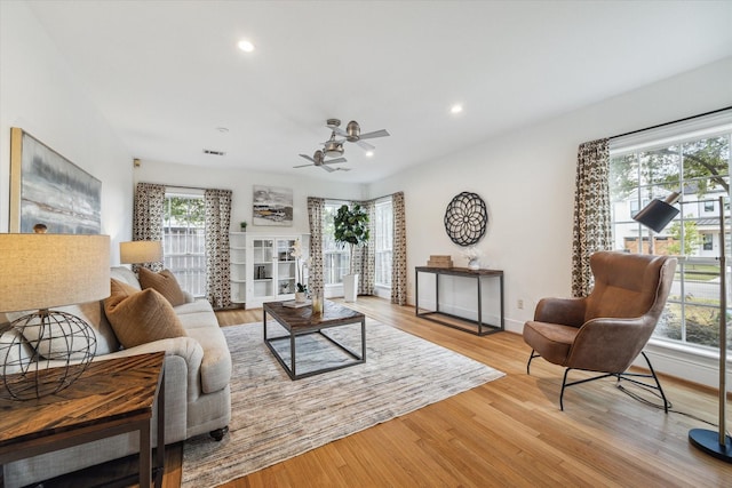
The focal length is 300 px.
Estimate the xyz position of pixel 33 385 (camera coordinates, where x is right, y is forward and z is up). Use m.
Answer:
(-1.27, 1.16, -0.54)

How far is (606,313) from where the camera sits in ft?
8.21

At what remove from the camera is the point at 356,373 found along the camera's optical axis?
2701 mm

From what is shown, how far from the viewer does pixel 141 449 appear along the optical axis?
1.02 metres

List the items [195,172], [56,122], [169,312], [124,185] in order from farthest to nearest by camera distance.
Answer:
1. [195,172]
2. [124,185]
3. [56,122]
4. [169,312]

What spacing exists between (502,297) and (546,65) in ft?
8.62

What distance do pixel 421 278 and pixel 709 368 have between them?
11.6ft

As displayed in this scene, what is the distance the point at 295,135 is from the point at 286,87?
118cm

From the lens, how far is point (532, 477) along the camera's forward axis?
1.53 m

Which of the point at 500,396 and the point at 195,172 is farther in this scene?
the point at 195,172

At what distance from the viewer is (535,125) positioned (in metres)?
3.63

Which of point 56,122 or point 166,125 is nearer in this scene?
point 56,122

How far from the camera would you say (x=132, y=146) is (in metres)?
4.33

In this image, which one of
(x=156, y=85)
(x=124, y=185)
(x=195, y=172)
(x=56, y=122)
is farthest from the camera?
(x=195, y=172)

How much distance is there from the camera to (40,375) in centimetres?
124

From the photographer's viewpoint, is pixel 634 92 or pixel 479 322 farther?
pixel 479 322

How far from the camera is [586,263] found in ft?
9.98

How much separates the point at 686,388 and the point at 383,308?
374 centimetres

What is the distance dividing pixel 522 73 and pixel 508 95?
378 millimetres

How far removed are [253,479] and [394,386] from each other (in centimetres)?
122

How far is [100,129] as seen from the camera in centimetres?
321

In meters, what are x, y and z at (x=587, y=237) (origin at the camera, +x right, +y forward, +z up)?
(2.21, 3.03, 0.07)

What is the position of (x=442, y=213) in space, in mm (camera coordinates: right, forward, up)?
(1246, 4965, 506)
